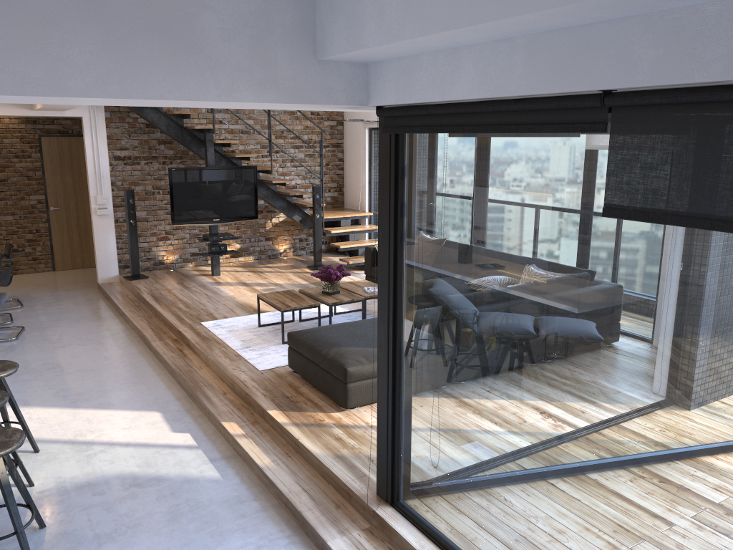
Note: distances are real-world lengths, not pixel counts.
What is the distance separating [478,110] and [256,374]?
3.50 meters

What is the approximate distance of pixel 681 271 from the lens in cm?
185

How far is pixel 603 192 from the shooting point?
2.04 metres

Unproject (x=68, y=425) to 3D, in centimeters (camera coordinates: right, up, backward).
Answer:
(-224, -105, -477)

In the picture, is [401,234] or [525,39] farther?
[401,234]

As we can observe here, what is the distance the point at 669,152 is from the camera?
1.73 m

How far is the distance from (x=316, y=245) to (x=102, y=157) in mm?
3156

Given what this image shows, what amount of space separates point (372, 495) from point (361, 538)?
0.87ft

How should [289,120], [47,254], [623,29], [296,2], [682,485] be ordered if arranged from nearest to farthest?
[623,29] → [682,485] → [296,2] → [289,120] → [47,254]

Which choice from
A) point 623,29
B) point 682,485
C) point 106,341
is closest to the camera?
point 623,29

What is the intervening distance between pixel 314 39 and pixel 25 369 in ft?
15.6

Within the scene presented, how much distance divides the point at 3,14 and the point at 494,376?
219 centimetres

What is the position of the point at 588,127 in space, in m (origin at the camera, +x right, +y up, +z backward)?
(0.68, 0.48, -1.94)

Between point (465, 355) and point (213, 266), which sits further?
point (213, 266)

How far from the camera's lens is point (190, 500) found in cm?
379

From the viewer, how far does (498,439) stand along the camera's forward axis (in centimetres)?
263

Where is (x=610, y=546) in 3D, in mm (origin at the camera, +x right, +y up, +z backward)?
(842, -904, -2192)

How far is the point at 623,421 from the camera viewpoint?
2.08 meters

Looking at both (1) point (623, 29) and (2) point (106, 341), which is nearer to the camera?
(1) point (623, 29)

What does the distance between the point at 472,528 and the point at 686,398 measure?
4.32 feet

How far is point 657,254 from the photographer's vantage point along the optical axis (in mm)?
1907

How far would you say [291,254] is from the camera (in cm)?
1034

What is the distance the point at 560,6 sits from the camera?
5.20ft
